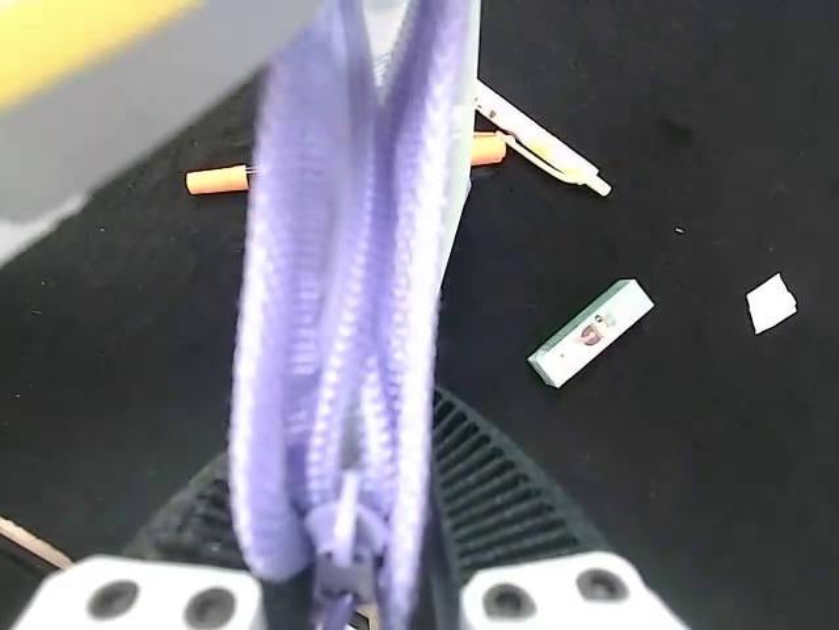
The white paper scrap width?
24 mm.
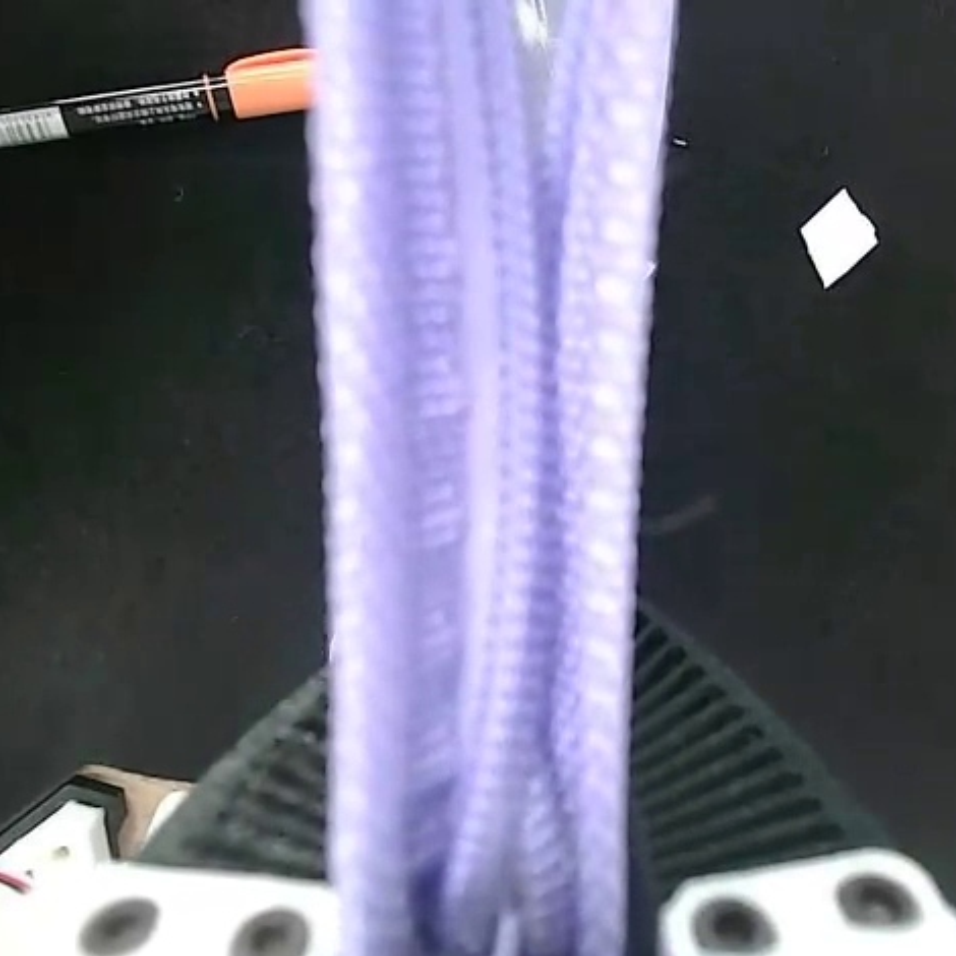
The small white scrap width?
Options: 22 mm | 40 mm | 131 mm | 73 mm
22 mm
